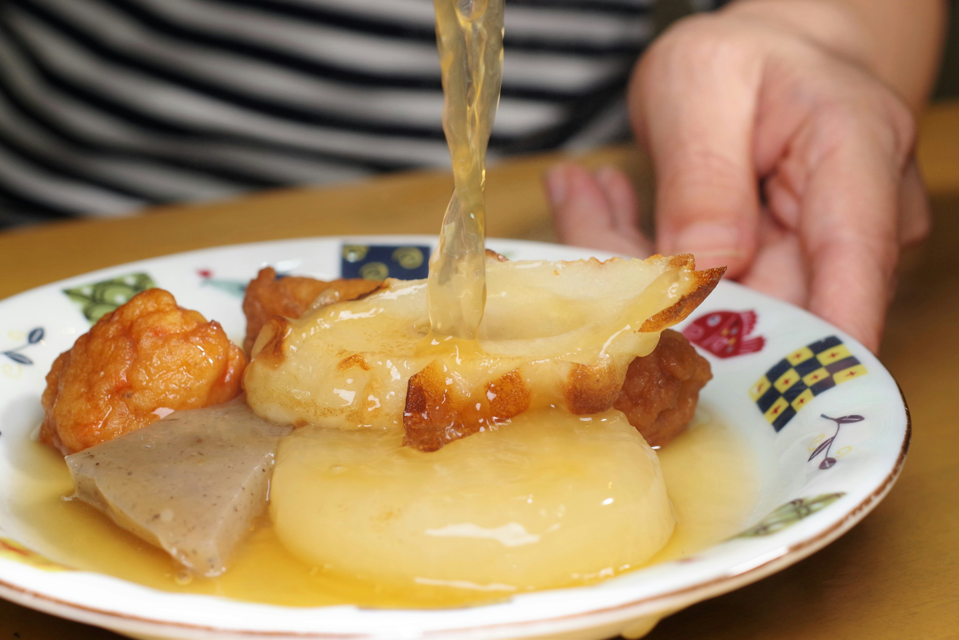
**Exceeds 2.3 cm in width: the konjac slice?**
Yes

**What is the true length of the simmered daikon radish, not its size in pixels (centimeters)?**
6.8

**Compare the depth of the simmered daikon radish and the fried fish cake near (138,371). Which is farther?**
fried fish cake

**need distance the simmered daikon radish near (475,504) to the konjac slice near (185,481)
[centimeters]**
5.3

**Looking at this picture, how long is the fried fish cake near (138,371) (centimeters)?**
3.9

